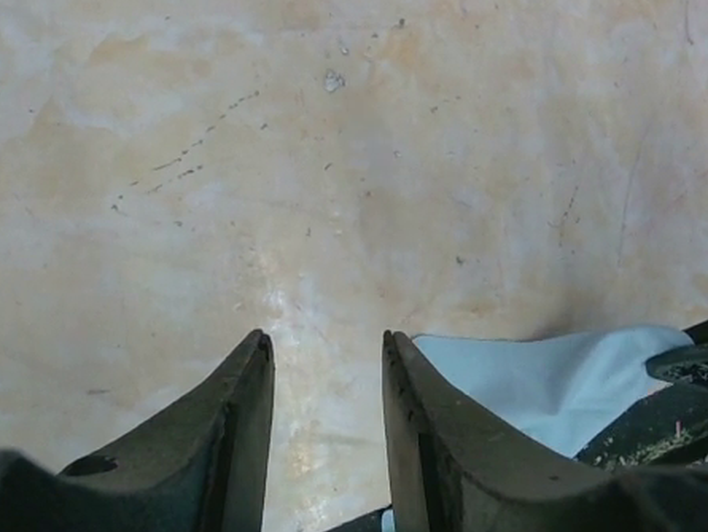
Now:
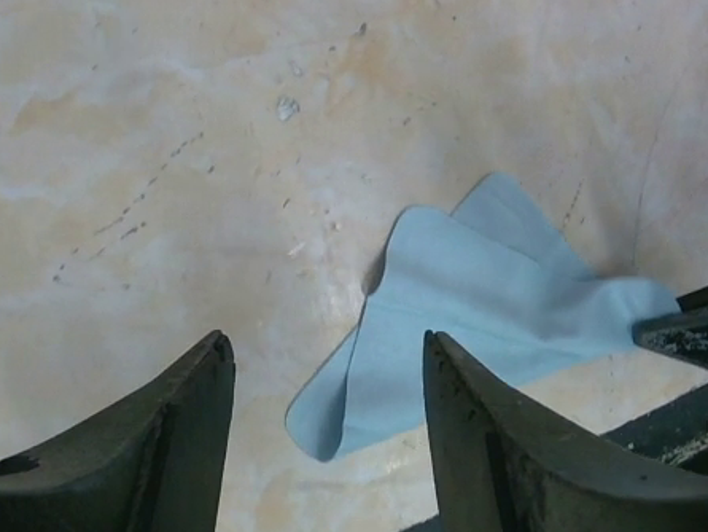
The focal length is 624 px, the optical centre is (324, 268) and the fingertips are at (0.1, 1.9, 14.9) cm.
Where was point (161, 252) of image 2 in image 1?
[213, 196]
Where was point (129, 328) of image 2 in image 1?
[178, 264]
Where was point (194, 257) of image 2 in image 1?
[243, 205]
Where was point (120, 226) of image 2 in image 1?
[177, 166]
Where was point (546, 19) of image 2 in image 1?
[552, 40]
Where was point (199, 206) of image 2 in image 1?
[251, 158]
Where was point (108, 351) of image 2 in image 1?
[157, 284]
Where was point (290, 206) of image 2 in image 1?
[331, 170]
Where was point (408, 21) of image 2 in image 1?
[439, 23]
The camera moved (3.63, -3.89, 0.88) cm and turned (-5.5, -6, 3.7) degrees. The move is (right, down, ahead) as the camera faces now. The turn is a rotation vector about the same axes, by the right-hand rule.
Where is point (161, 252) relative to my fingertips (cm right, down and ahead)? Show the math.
Same point in image 1: (213, 196)
Lens distortion: small
Corrected for the turn = (213, 196) rotated by (5.5, 6, -3.7) degrees = (272, 141)
Parallax in x = 272 - 161 = 111 px
Pixels from centre = 272 - 324 = -52 px
Depth = (focal length * move right - pixels from centre * move ahead) / parallax = (624 * 3.63 - (-52) * 0.88) / 111 = (2265.12 - (-45.76)) / 111 = 2310.88 / 111 = 20.8 cm
Right of the camera = (x - centre x) * depth / focal length = (161 - 324) * 20.8 / 624 = -5.4 cm
Down from the camera = (y - centre y) * depth / focal length = (252 - 268) * 20.8 / 624 = -0.5 cm
Offset = (right, down, depth) - fingertips = (-5.4, -0.5, 20.8) - (0.1, 1.9, 14.9) = (-5.5, -2.4, 5.9) cm
If I closed now, would that point be between the fingertips? no
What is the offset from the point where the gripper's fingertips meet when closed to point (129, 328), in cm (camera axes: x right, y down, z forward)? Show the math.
Same point in image 1: (178, 264)
Lens distortion: small
Corrected for the turn = (178, 264) rotated by (5.5, 6, -3.7) degrees = (243, 212)
Parallax in y = 212 - 328 = -116 px
Pixels from centre = 212 - 268 = -56 px
Depth = (focal length * move down - pixels from centre * move ahead) / parallax = (624 * (-3.89) - (-56) * 0.88) / (-116) = (-2427.36 - (-49.28)) / (-116) = -2378.08 / (-116) = 20.5 cm
Right of the camera = (x - centre x) * depth / focal length = (129 - 324) * 20.5 / 624 = -6.4 cm
Down from the camera = (y - centre y) * depth / focal length = (328 - 268) * 20.5 / 624 = 2.0 cm
Offset = (right, down, depth) - fingertips = (-6.4, 2.0, 20.5) - (0.1, 1.9, 14.9) = (-6.5, 0.1, 5.6) cm
If I closed now, would that point be between the fingertips? no
